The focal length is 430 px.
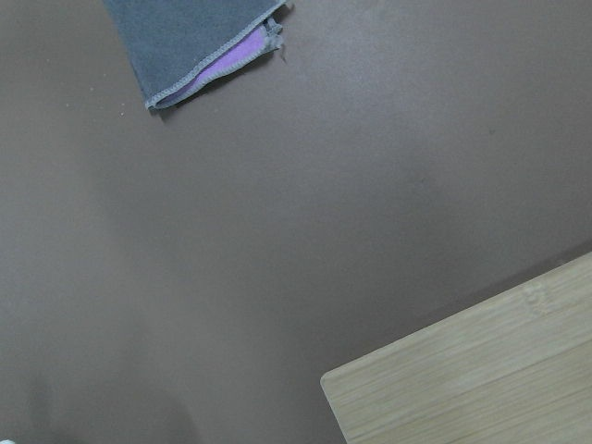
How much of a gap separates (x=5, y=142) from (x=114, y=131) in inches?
4.49

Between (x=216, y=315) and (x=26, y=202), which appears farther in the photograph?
(x=26, y=202)

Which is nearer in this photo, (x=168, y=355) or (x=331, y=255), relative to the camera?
(x=331, y=255)

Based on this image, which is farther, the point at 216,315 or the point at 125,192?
the point at 125,192

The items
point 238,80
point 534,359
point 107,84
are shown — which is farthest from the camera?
point 107,84

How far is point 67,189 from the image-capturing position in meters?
0.364

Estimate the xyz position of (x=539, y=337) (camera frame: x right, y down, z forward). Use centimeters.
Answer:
(14.3, 6.9, 25.1)

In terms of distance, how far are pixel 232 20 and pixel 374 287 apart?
22.9cm

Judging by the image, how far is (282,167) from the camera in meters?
0.319

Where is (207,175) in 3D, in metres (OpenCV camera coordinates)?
(-0.070, -0.035, 0.334)

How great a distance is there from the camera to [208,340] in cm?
31.9

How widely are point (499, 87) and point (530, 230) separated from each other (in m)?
0.098

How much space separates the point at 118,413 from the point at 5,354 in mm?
120

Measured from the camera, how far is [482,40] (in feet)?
0.964

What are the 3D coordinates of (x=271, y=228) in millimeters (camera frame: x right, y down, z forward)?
(-19, 5, 317)

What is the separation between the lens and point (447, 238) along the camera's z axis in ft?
0.939

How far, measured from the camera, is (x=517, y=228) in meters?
0.276

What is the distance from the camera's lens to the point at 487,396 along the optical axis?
255 millimetres

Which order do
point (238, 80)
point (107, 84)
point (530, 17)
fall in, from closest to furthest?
point (530, 17) → point (238, 80) → point (107, 84)

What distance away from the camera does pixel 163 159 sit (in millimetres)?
345

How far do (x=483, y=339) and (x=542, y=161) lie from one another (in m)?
0.121

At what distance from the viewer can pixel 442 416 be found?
0.259 metres

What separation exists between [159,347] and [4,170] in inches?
8.62
